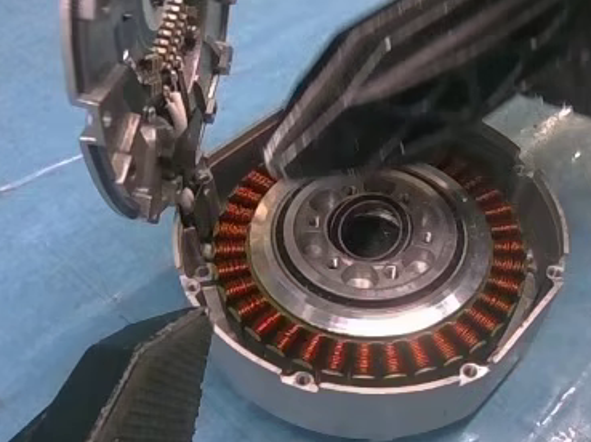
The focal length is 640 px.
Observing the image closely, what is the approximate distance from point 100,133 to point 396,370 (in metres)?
0.074

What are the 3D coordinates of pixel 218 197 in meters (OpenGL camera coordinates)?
(-0.019, 0.006, -0.167)

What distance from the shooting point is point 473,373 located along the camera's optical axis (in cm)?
12.8

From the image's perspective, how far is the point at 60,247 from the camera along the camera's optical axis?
0.623 ft

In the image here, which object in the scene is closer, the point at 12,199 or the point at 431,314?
the point at 431,314

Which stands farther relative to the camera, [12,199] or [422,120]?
[12,199]

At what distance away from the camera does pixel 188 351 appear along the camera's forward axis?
95 mm

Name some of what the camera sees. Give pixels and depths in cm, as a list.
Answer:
- lid [146, 32]: 13.0 cm

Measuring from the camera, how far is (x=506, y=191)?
0.164m

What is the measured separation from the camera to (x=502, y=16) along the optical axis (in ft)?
0.391

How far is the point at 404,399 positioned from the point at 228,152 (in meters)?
0.081

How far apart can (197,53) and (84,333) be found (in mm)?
78

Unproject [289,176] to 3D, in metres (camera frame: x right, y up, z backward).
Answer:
(-0.001, 0.009, -0.128)

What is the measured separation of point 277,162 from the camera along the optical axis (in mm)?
128

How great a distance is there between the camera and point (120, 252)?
0.614 ft

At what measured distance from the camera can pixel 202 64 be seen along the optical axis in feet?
0.533

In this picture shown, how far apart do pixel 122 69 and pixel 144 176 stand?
2.2 centimetres

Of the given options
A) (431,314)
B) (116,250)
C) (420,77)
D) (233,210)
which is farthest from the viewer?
(116,250)
